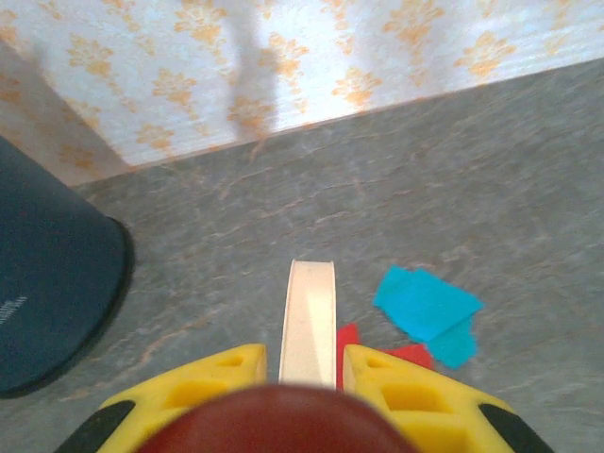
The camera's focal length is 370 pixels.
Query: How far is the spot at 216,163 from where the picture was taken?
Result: approximately 50.0 cm
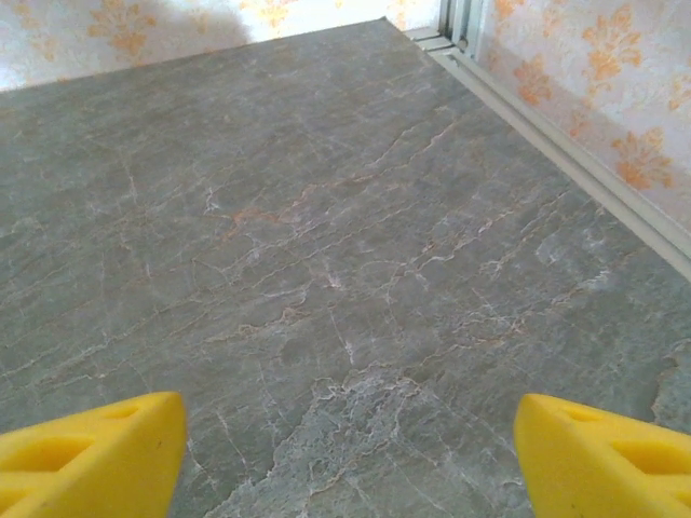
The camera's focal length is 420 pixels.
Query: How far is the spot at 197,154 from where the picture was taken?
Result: approximately 30.9 cm
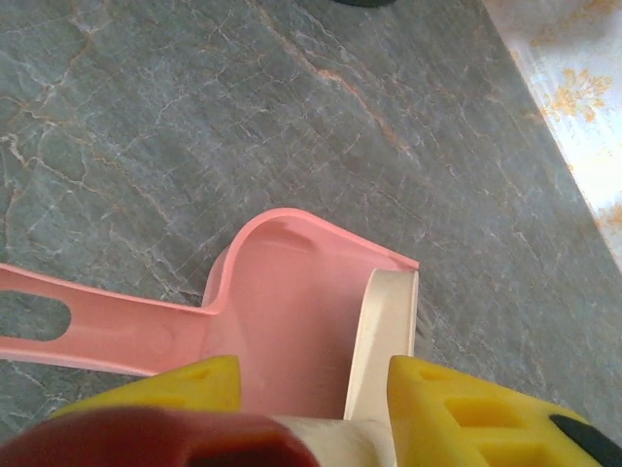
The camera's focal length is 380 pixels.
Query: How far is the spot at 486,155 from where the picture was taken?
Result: approximately 33.7 cm
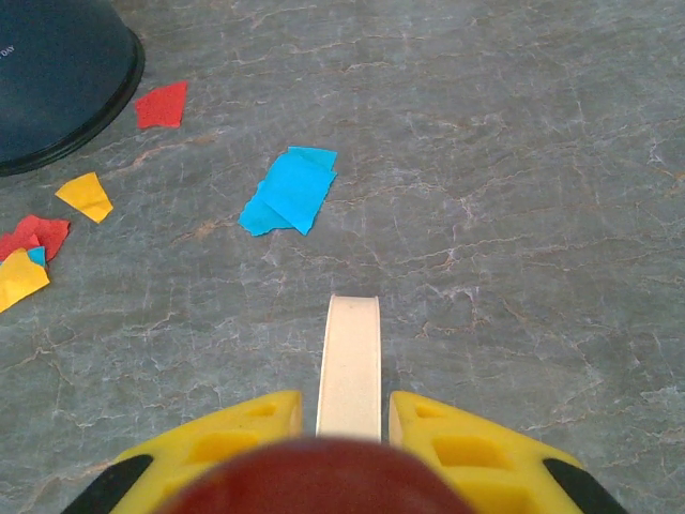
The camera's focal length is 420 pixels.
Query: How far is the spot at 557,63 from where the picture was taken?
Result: approximately 36.3 cm
